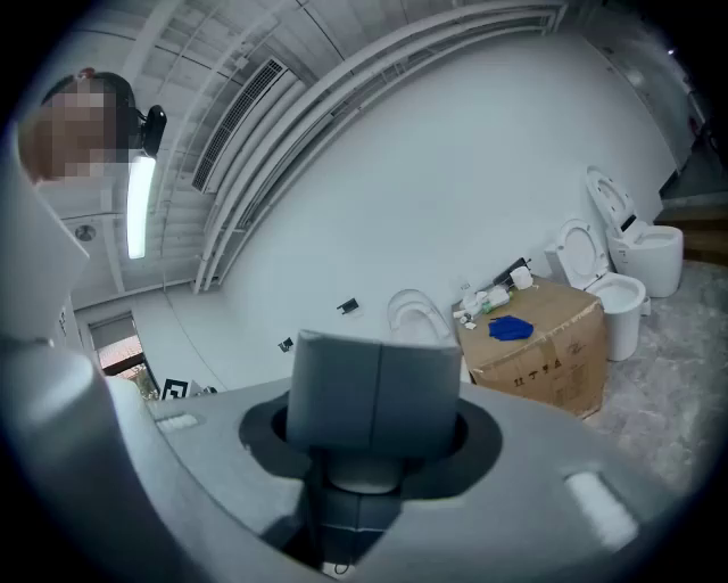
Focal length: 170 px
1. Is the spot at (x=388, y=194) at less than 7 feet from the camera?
Yes.
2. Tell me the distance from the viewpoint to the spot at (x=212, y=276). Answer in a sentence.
The depth of the spot at (x=212, y=276) is 7.1 feet.
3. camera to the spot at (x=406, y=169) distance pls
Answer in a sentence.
In camera coordinates, the spot at (x=406, y=169) has a depth of 4.0 feet.
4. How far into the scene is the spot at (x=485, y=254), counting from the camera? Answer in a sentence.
As far as I can tell, the spot at (x=485, y=254) is 3.7 feet from the camera.
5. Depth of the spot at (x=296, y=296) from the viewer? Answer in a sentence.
From where the picture was taken, the spot at (x=296, y=296) is about 6.2 feet away.
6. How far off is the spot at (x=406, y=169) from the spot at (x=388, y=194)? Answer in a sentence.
A string stretched from the spot at (x=388, y=194) to the spot at (x=406, y=169) would measure 0.9 feet.
